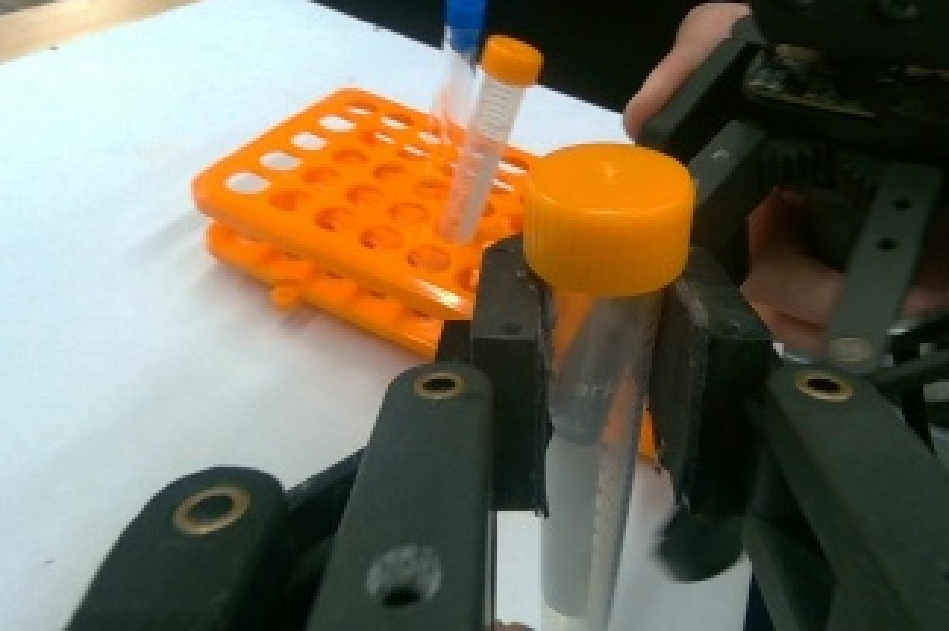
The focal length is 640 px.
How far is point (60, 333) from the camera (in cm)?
25.9
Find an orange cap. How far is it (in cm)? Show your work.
Position in the image: (609, 218)
Edges: (524, 221), (691, 221)
Apparent size = 691 - 524 = 167 px
Physical size ≈ 2.3 cm
Distance = focal length · physical size / apparent size = 640 · 2.3 / 167 = 8.8 cm
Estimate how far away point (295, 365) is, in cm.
27.0
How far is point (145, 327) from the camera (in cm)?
27.0
